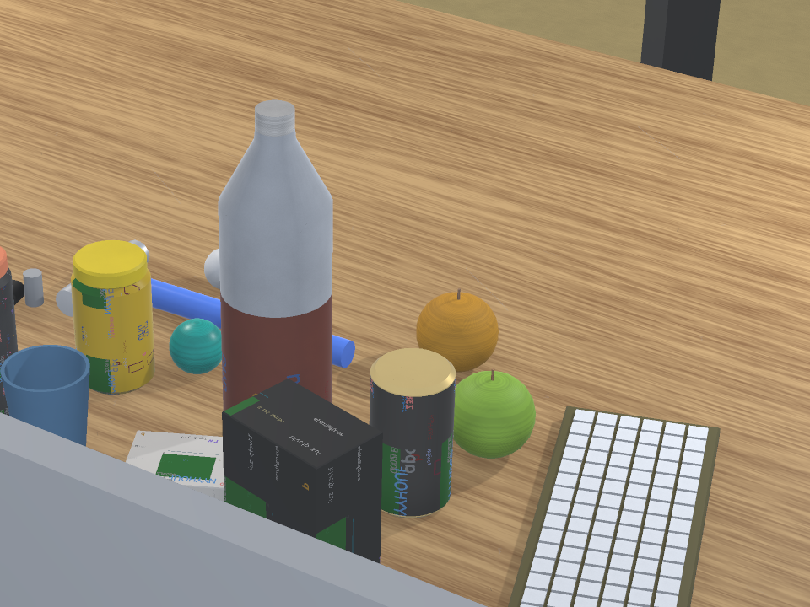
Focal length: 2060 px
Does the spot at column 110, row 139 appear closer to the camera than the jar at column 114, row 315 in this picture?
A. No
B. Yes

A

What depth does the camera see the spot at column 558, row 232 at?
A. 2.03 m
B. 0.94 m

A

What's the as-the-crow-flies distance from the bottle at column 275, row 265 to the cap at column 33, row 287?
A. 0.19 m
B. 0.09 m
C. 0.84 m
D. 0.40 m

D

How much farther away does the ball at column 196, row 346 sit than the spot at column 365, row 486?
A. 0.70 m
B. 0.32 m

B

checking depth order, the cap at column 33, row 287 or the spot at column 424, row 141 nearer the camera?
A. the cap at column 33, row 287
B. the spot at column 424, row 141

A

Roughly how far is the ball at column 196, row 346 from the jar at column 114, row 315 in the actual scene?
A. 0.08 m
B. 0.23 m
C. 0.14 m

A

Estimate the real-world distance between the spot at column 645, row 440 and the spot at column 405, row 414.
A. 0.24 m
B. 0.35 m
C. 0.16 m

A

